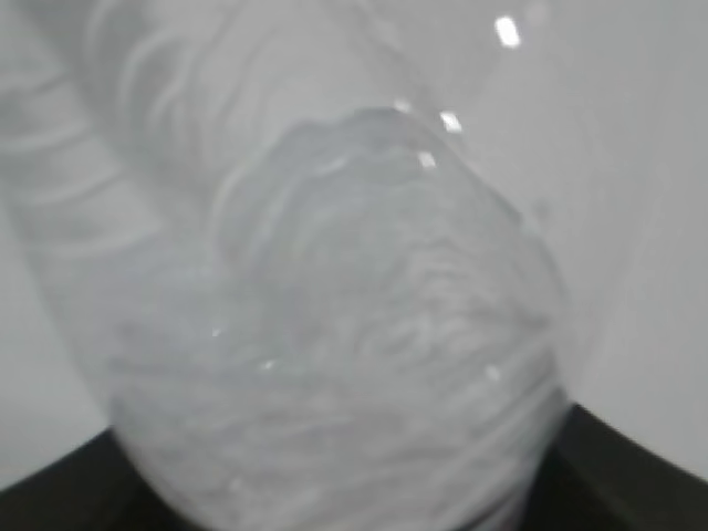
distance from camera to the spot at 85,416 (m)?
Close to 0.318 metres.

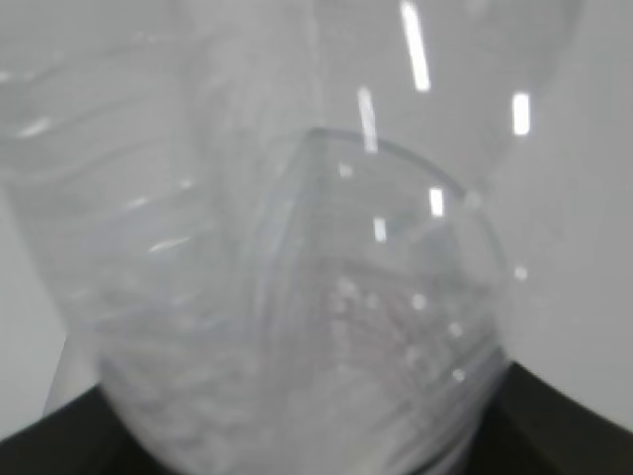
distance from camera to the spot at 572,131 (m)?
Close to 0.259 metres.

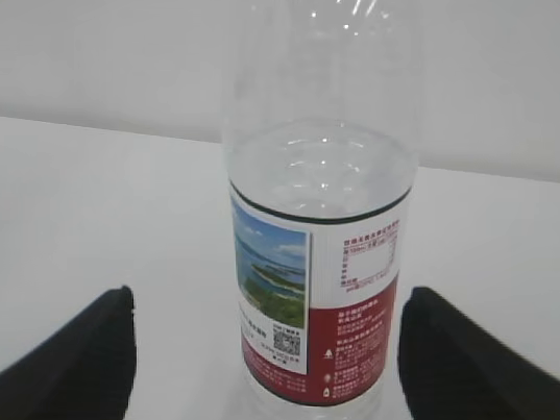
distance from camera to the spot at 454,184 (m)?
Close to 0.385 metres.

